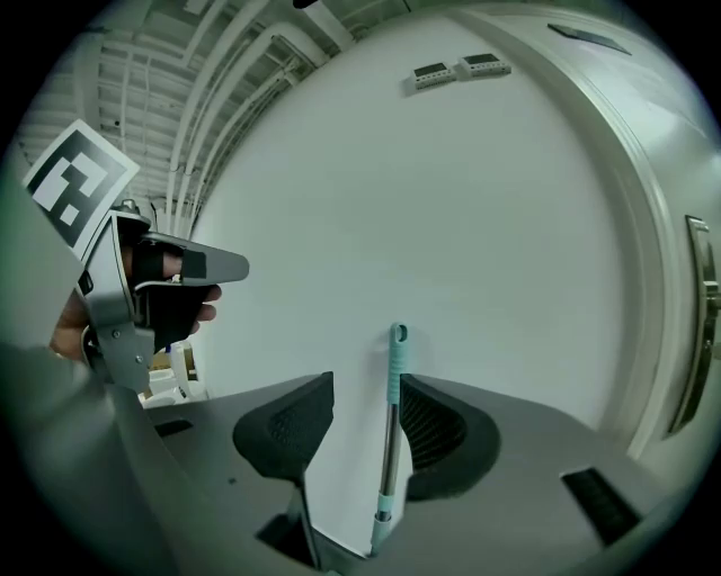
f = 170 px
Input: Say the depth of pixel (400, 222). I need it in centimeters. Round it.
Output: About 22 centimeters
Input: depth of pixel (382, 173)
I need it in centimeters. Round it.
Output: About 24 centimeters
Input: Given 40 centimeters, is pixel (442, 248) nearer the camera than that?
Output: Yes
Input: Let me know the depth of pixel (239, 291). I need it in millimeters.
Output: About 504 millimeters
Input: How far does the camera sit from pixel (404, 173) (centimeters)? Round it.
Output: About 22 centimeters
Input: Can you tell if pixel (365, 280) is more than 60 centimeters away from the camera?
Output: No
